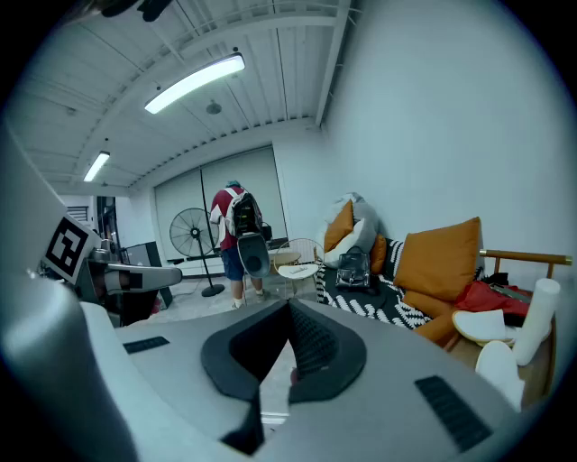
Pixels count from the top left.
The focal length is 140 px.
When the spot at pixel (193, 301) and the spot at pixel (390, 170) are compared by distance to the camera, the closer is the spot at pixel (390, 170).
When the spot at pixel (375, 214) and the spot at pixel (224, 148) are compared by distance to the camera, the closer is the spot at pixel (375, 214).
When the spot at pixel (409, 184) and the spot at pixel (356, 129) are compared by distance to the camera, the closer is the spot at pixel (409, 184).
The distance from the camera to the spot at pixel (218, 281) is 8 feet.
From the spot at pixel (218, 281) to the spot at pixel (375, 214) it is 9 feet.
